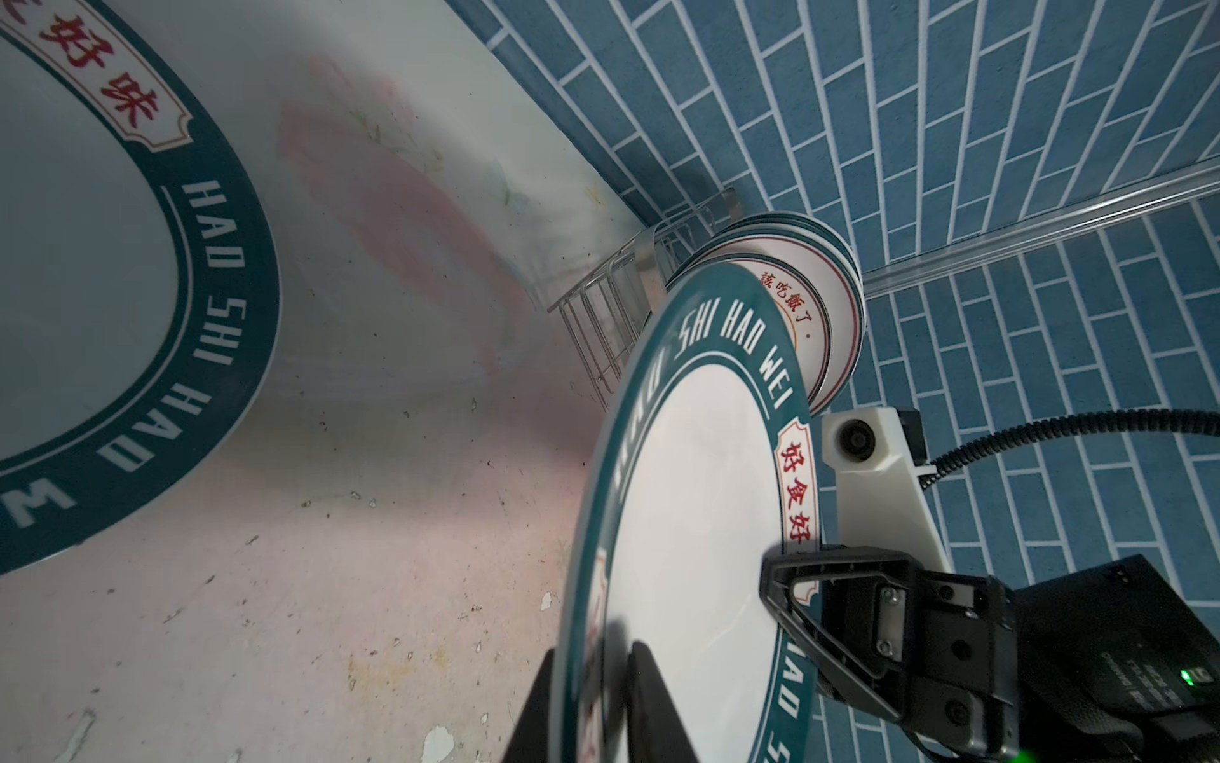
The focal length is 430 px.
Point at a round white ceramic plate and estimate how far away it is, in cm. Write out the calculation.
Pixel: (137, 263)
Opposite edges: (139, 40), (139, 506)
Apparent size = 506 - 40 = 466 px
Physical size ≈ 14.4 cm
Depth = focal length * physical size / apparent size = 430 * 14.4 / 466 = 13.3 cm
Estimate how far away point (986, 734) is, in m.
0.15
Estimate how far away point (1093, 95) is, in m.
0.45
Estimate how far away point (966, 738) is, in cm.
14.8
